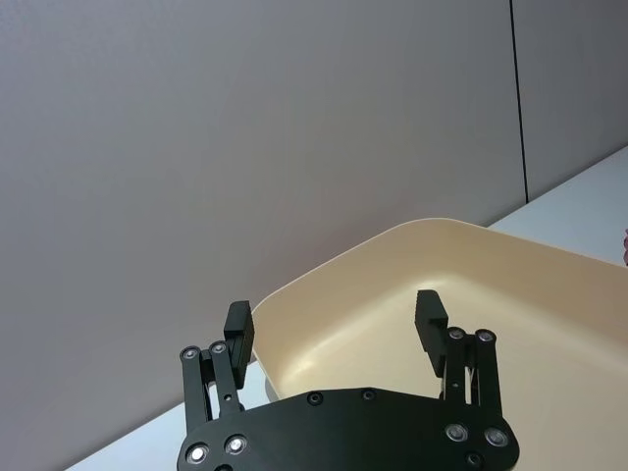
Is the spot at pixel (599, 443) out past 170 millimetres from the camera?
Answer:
yes
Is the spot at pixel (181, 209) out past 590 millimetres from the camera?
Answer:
no
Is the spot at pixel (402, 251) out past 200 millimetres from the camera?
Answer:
yes
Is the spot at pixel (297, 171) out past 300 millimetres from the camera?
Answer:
yes
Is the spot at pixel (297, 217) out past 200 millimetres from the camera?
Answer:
yes
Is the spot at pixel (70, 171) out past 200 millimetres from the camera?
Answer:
yes
